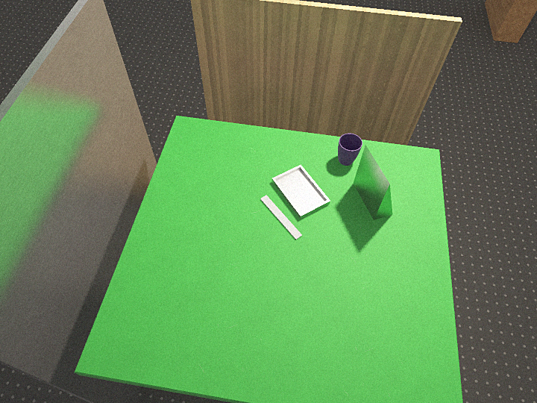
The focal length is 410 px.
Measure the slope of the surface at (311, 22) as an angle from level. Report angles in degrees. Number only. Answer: 90
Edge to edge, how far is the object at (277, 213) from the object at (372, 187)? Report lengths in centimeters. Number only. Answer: 19
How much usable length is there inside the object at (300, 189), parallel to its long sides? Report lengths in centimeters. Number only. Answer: 12
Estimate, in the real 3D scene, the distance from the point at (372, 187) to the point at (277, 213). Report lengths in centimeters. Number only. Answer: 24
